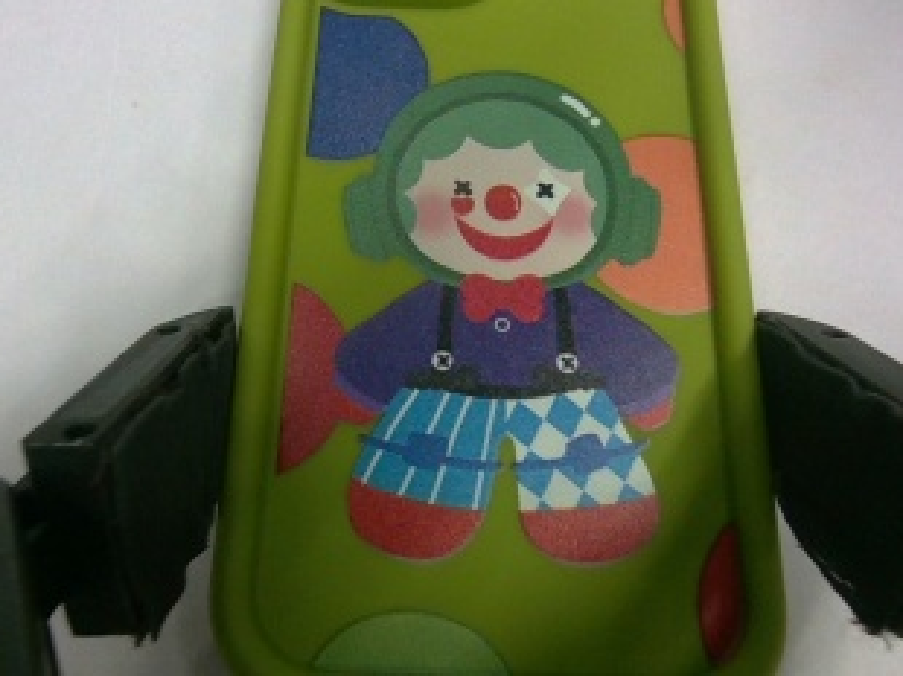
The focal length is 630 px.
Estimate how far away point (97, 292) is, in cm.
10.6
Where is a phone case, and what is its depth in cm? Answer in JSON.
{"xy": [496, 505], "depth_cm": 7.8}
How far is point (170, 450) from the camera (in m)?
0.07
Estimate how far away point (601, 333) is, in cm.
8.4
